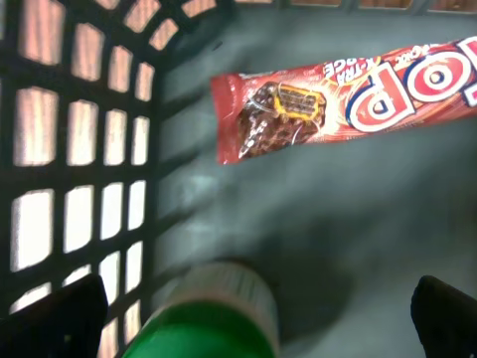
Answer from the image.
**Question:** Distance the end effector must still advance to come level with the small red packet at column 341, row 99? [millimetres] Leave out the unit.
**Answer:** 112

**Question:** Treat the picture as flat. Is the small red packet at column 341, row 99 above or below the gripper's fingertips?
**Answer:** above

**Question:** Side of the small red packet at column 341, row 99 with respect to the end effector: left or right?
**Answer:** right

